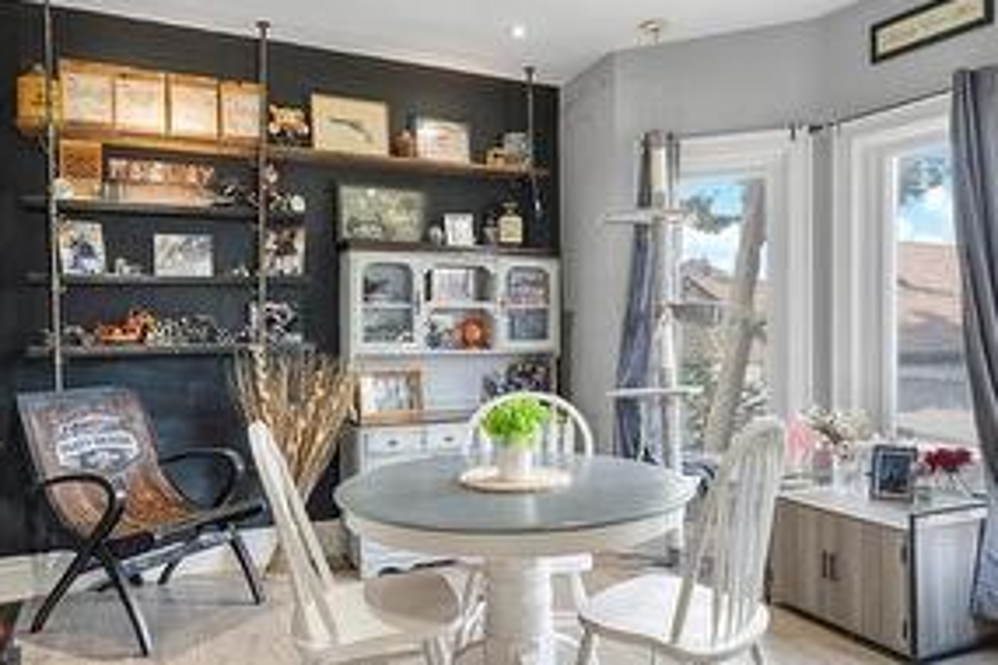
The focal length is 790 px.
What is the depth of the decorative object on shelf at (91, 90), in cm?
363.1
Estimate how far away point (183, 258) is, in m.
3.90
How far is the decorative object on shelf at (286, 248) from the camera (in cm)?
409.0
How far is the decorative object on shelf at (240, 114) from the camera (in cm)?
395.1
